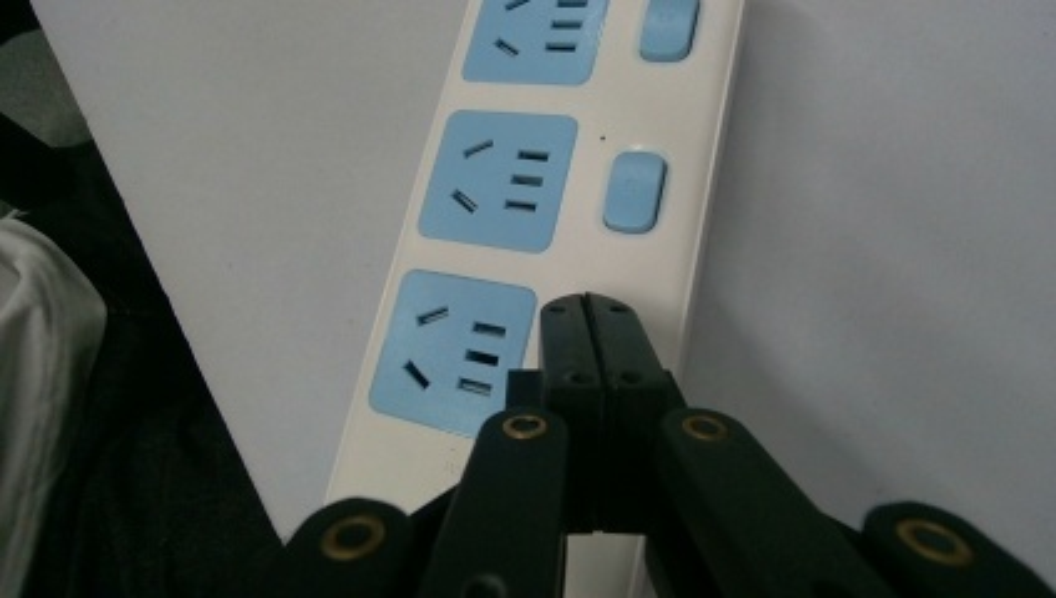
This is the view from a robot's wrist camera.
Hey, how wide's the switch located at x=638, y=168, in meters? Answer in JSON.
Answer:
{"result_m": 0.01}
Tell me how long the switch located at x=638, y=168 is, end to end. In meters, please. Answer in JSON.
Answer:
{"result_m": 0.02}
